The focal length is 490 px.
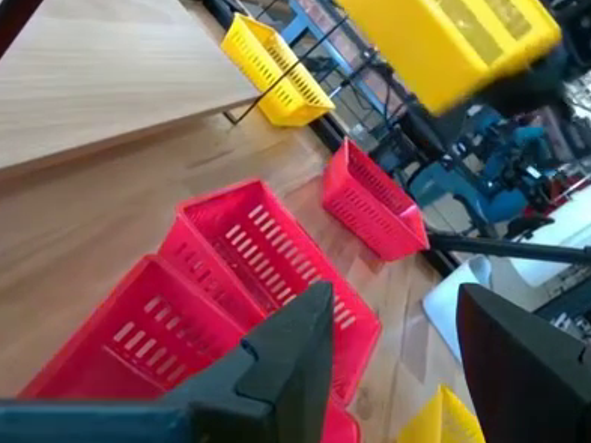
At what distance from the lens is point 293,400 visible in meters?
0.068

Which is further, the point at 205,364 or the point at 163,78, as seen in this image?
the point at 163,78

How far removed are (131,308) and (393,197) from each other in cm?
48.2

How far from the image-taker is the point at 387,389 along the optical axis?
17.37 inches

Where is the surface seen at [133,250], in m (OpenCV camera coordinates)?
(-0.102, 0.018, 0.325)

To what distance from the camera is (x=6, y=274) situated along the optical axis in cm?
25.6

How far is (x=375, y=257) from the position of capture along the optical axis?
2.040 feet

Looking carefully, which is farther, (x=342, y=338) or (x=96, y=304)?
(x=342, y=338)

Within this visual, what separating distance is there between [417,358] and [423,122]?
37.9 centimetres

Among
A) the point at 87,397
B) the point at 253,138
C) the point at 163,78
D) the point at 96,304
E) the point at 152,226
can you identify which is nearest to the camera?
the point at 87,397

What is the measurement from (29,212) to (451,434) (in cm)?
34.9

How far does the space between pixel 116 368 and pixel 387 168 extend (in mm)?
577

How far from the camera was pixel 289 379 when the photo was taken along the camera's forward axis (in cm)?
6.5

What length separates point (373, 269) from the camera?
1.955 feet

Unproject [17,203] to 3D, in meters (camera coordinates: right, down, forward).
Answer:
(-0.150, -0.010, 0.286)

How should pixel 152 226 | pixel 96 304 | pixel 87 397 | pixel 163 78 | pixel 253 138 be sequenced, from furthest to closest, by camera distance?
pixel 253 138 → pixel 163 78 → pixel 152 226 → pixel 96 304 → pixel 87 397

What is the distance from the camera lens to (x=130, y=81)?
37.5 cm

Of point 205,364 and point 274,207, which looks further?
point 274,207

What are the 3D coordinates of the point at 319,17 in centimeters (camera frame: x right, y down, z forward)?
(9.2, -75.2, 179.2)

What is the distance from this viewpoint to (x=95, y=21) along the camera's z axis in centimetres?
39.7

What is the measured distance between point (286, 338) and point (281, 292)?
31.9 centimetres

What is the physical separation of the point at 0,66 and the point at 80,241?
10.4cm

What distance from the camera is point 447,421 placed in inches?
15.45
